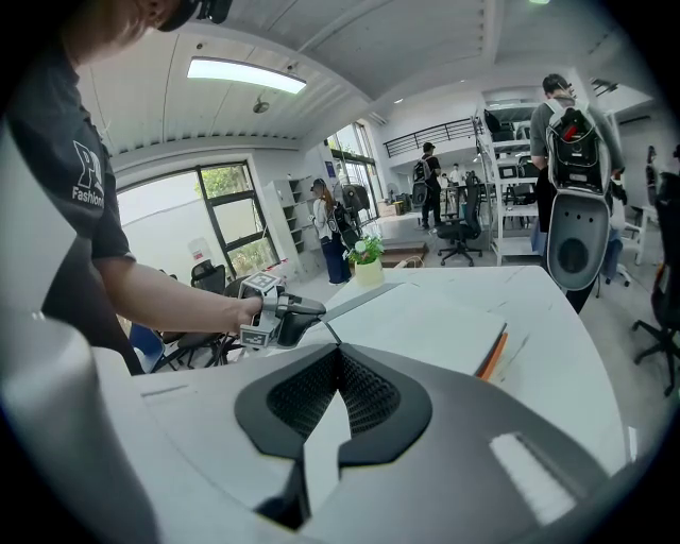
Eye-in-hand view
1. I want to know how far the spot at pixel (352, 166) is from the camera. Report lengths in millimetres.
4659 millimetres
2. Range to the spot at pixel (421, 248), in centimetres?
234.5 centimetres
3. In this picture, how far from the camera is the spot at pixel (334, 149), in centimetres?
412.8 centimetres
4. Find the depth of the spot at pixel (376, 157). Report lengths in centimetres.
502.9 centimetres
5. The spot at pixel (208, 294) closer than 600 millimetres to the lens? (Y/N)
Y
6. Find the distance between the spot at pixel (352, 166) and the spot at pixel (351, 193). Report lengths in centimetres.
141.3 centimetres
